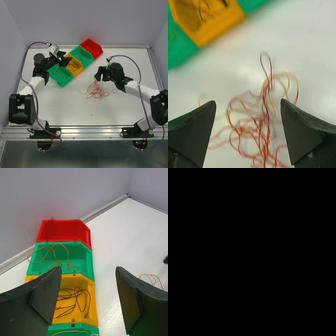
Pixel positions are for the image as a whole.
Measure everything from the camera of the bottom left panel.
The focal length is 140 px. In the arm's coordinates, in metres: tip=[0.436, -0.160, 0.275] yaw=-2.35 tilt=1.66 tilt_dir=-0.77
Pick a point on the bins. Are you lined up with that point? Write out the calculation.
Bins: pixel (63, 221)
Spot straight below the gripper: (89, 326)
Gap right in the picture ≈ -0.105 m
Gap up in the picture ≈ 0.348 m
Picture right, in the arm's axes = (cos(yaw), sin(yaw)) = (cos(-2.35), sin(-2.35)) = (-0.703, -0.711)
Picture up, in the arm's axes = (-sin(yaw), cos(yaw)) = (0.711, -0.703)
Move = gap right × picture right + gap up × picture up = -0.105 × (-0.703, -0.711) + 0.348 × (0.711, -0.703) = (0.321, -0.170) m
Goal = tip + move = (0.436, -0.160) + (0.321, -0.170) = (0.757, -0.330) m
Distance to move = √(0.321² + (-0.170)²) = 0.363 m
Lined up (within 0.02 m)? 0.363 ≥ 0.02, so no
